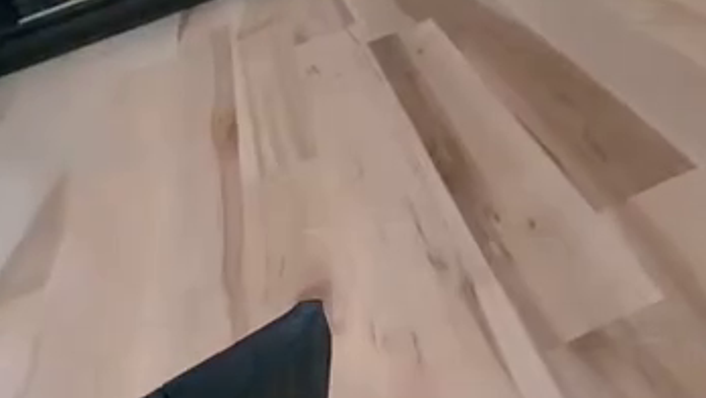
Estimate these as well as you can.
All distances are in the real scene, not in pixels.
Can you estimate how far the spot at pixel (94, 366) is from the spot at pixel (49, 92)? About 34.5 centimetres
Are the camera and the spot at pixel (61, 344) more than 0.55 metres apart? No
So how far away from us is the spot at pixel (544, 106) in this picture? About 29.7 centimetres
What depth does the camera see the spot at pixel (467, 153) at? About 29.1 centimetres
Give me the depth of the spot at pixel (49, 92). About 55.2 centimetres
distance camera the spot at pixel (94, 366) About 26.6 centimetres
